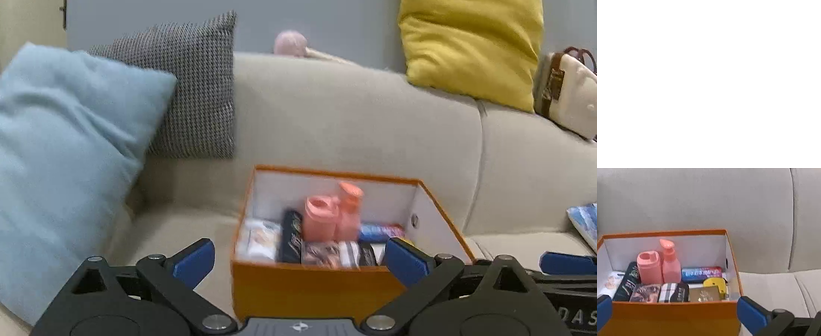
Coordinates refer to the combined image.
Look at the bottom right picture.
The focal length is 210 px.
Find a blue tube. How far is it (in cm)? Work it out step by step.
Position in the image: (701, 274)
Edges: (681, 276), (722, 274)
Size in pixels = sqrt((722 - 681)^2 + (276 - 274)^2) = 41 px
Real size ≈ 9.3 cm
Depth = focal length * real size / size in pixels = 210 * 9.3 / 41 = 47.6 cm
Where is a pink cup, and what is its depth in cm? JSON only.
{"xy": [650, 267], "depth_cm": 44.1}
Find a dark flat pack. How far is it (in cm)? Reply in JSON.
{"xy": [628, 286], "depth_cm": 44.0}
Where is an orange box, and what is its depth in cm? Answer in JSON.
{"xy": [667, 322], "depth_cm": 30.0}
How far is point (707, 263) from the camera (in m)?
0.50
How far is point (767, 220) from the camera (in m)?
0.42
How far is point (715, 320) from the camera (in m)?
0.29
